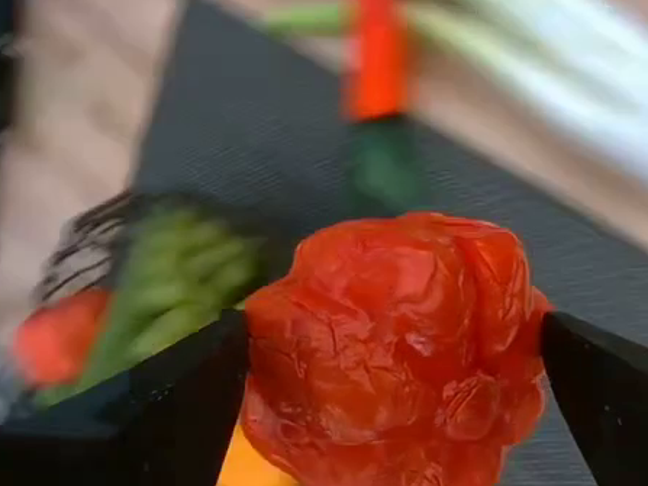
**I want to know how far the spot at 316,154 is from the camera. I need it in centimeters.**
The spot at 316,154 sits 36.1 cm from the camera.

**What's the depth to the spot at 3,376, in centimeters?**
The picture puts the spot at 3,376 at a depth of 67.6 cm.

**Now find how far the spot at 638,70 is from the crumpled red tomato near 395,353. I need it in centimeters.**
The segment joining the crumpled red tomato near 395,353 and the spot at 638,70 has a length of 21.0 cm.

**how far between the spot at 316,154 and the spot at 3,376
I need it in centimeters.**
The spot at 3,376 lies at a distance from the spot at 316,154 of about 59.6 cm.

